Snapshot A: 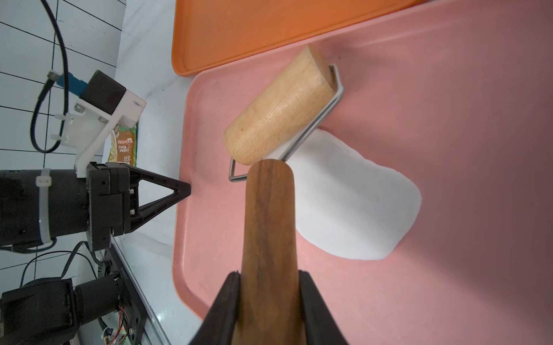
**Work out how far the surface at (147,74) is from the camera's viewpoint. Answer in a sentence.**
From where the picture was taken, the surface at (147,74) is about 35.6 cm away.

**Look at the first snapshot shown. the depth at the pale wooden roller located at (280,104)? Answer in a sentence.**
The pale wooden roller located at (280,104) is at a depth of 13.4 cm.

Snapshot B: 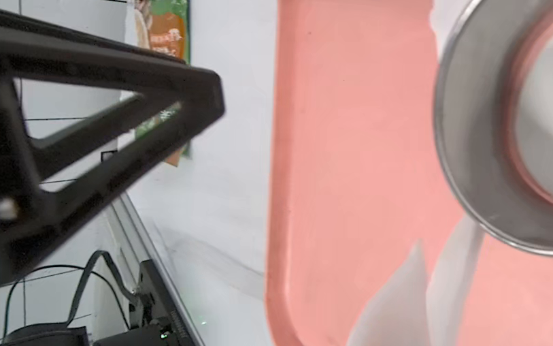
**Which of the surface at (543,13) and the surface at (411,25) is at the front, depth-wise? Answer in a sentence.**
Measured from the camera, the closer of the surface at (543,13) and the surface at (411,25) is the surface at (543,13).

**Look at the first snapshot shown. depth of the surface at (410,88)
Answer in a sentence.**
The distance between the lens and the surface at (410,88) is 12.3 cm.

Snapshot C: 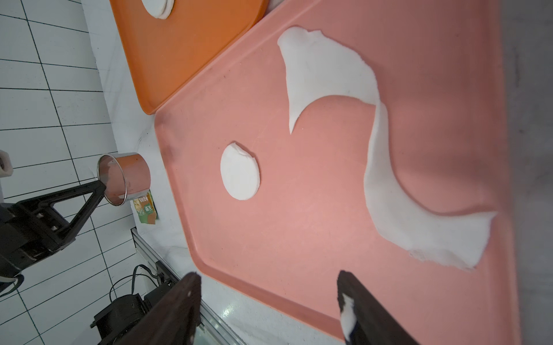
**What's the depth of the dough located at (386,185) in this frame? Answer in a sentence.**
Measured from the camera, the dough located at (386,185) is 13.7 cm away.

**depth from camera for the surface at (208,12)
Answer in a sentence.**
The surface at (208,12) has a depth from the camera of 20.8 cm.

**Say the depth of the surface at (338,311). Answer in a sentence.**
The surface at (338,311) has a depth from the camera of 18.8 cm.

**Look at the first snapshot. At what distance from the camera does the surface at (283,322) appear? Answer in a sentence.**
Looking through the camera, the surface at (283,322) is about 6.5 cm away.

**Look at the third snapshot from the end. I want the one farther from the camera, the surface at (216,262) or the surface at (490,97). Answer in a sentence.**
Depth comparison of the surface at (216,262) and the surface at (490,97): the farther is the surface at (216,262).

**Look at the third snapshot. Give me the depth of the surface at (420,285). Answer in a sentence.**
The estimated depth of the surface at (420,285) from the camera is 13.8 cm.

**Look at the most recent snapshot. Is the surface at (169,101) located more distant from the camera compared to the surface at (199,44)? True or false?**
True.

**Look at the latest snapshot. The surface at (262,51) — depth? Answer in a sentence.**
Measured from the camera, the surface at (262,51) is 17.6 cm away.

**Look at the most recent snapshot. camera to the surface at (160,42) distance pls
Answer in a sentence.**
The distance between the lens and the surface at (160,42) is 28.1 cm.

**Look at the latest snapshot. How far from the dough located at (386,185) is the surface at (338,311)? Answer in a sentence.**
The surface at (338,311) and the dough located at (386,185) sit about 13.0 cm from each other.

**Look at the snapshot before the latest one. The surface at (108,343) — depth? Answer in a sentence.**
Looking through the camera, the surface at (108,343) is about 42.9 cm away.

